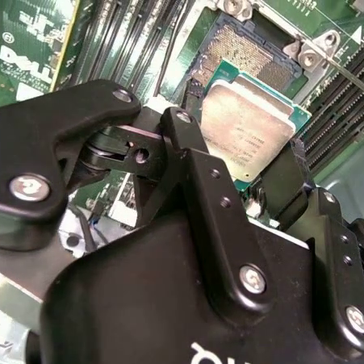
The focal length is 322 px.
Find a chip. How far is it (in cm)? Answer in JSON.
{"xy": [246, 133], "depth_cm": 14.7}
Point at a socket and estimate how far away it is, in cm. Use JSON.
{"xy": [240, 52], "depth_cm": 16.2}
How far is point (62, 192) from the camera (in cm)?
6.6
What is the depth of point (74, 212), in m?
0.229
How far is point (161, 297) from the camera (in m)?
0.062
